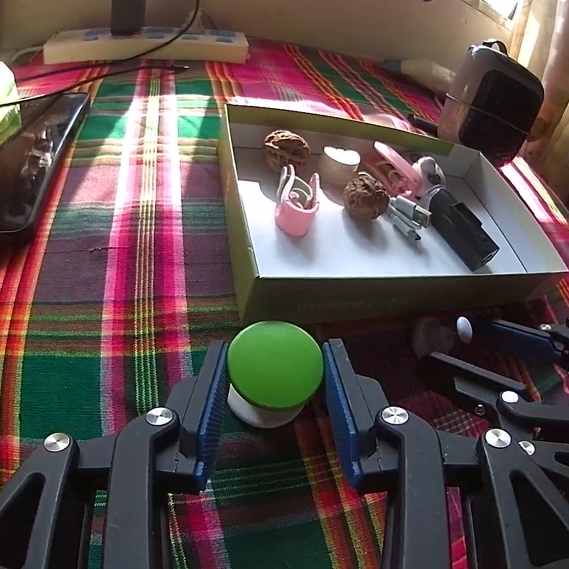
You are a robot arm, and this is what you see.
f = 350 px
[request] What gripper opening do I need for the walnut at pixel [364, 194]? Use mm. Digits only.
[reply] 28
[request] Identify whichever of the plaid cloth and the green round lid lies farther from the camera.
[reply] plaid cloth
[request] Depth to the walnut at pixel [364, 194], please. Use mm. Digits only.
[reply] 203
